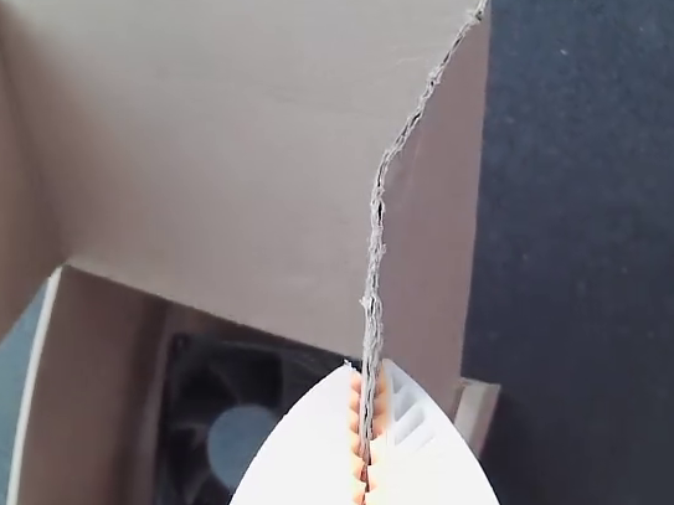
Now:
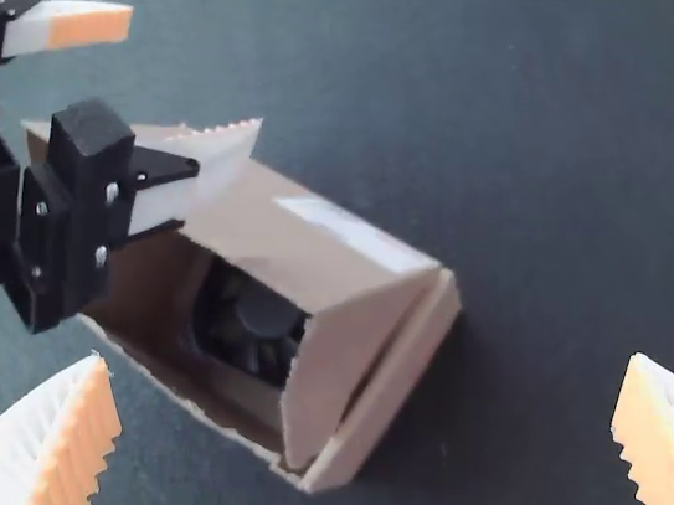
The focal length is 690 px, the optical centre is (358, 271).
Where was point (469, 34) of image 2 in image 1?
[508, 25]
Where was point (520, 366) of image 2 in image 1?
[590, 502]
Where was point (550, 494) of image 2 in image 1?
out of view
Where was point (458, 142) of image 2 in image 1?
[502, 186]
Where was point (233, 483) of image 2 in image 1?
out of view
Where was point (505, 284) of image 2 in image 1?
[572, 393]
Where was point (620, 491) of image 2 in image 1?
out of view
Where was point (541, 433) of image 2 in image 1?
out of view
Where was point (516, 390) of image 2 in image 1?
out of view
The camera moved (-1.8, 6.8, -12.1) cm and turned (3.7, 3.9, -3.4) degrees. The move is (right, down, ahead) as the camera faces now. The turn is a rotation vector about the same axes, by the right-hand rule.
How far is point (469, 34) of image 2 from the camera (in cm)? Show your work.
In image 1: (508, 25)
Lens distortion: too large to triangulate
Depth ≈ 45.5 cm
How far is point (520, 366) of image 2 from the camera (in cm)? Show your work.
In image 1: (590, 502)
Lens distortion: too large to triangulate
Depth ≈ 38.8 cm
